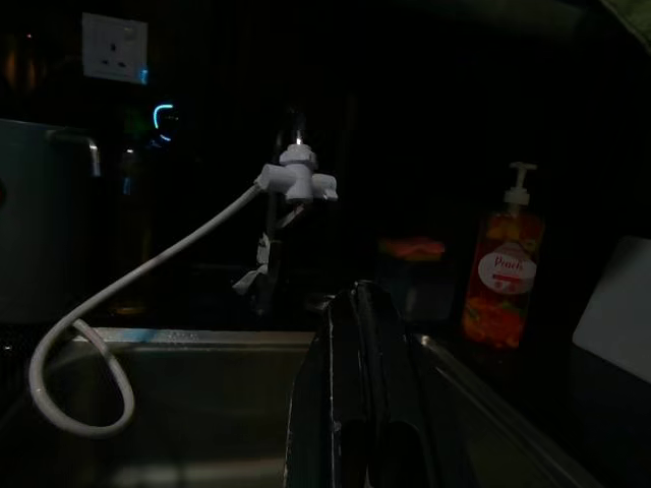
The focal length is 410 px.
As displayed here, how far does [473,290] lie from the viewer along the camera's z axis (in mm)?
602

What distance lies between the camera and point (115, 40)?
21.61 inches

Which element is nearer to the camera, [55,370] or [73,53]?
[55,370]

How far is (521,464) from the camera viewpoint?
429 millimetres

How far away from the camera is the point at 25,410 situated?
1.271 feet

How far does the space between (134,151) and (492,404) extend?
21.50 inches

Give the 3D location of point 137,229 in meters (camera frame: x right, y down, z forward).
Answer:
(-0.243, -0.010, 0.526)

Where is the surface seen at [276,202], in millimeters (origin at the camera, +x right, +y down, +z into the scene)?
(-72, -49, 593)

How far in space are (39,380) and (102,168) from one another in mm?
205

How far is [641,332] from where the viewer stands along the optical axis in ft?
1.859

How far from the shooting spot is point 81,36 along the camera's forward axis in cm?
54.1

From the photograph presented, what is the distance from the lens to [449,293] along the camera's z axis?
67.0 centimetres

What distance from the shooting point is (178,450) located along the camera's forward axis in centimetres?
55.0

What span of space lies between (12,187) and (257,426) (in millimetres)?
428

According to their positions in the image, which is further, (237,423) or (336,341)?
(237,423)

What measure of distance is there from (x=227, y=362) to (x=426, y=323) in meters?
0.322

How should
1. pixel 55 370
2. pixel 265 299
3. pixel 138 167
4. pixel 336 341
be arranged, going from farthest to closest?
pixel 265 299, pixel 138 167, pixel 55 370, pixel 336 341

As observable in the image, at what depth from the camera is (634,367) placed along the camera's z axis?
1.837ft

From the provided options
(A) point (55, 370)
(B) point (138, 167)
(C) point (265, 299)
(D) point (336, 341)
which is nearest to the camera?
(D) point (336, 341)

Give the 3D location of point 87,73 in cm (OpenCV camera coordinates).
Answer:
(-32.3, -22.1, 55.1)

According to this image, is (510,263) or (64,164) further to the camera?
(510,263)

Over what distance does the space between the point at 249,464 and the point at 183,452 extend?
0.092 meters

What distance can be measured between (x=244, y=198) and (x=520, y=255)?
0.386 m
